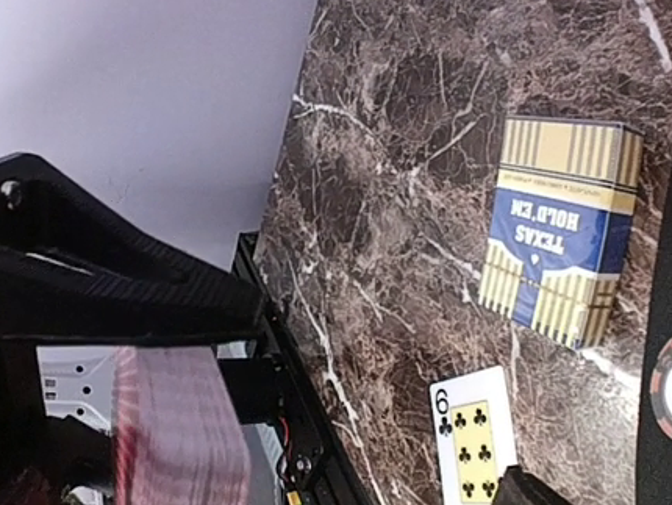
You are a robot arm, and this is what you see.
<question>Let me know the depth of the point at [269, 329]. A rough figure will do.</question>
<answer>52cm</answer>
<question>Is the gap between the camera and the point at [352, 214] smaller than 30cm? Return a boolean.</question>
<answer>false</answer>
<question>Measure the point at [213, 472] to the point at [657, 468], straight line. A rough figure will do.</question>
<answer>19cm</answer>
